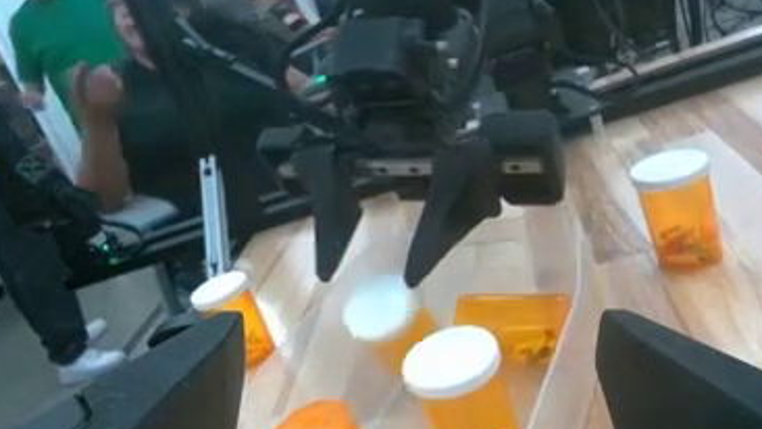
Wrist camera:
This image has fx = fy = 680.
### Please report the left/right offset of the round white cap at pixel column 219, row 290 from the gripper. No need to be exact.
The sideways correction needed to align the end effector with the round white cap at pixel column 219, row 290 is 5 in left.

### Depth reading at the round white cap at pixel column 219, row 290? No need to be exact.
The picture puts the round white cap at pixel column 219, row 290 at a depth of 20 in.

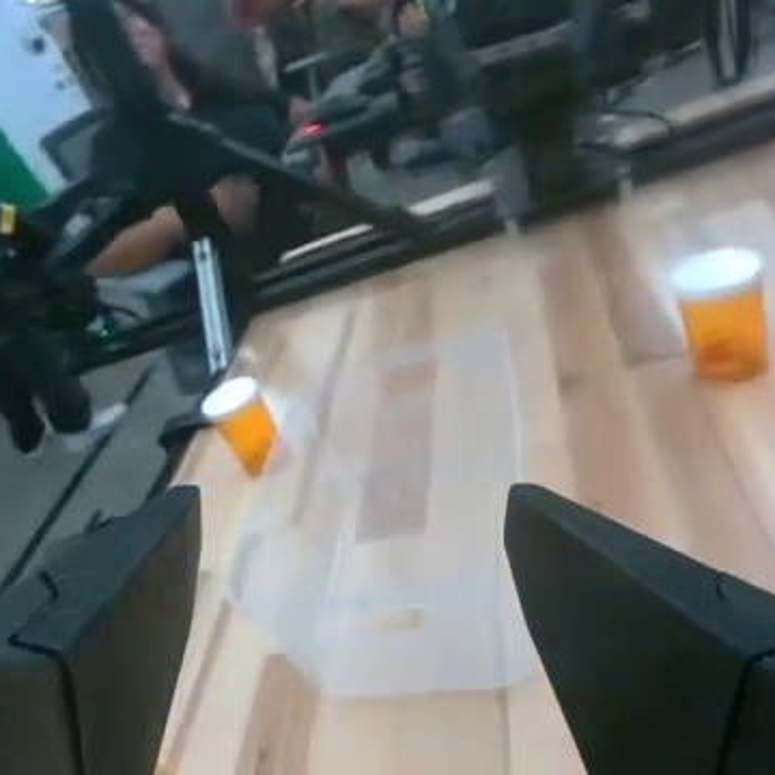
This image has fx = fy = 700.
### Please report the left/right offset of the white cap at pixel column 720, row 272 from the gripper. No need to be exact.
The sideways correction needed to align the end effector with the white cap at pixel column 720, row 272 is 9 in right.

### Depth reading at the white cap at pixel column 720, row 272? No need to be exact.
The picture puts the white cap at pixel column 720, row 272 at a depth of 15 in.

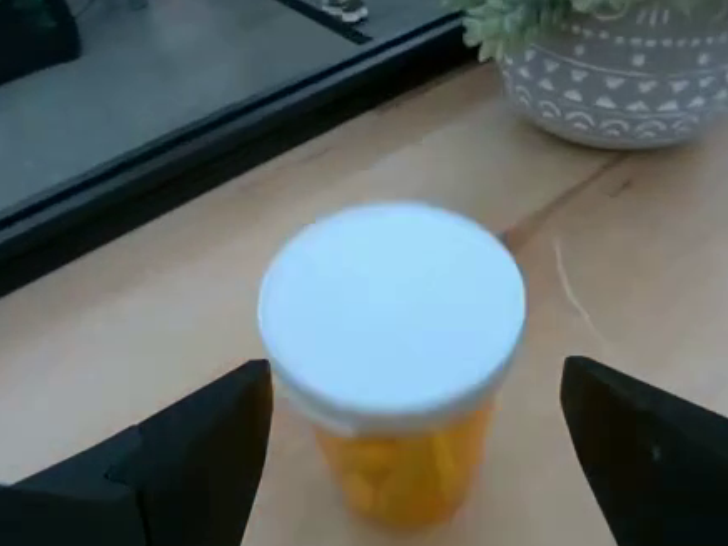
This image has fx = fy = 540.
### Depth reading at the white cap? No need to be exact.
The picture puts the white cap at a depth of 4 in.

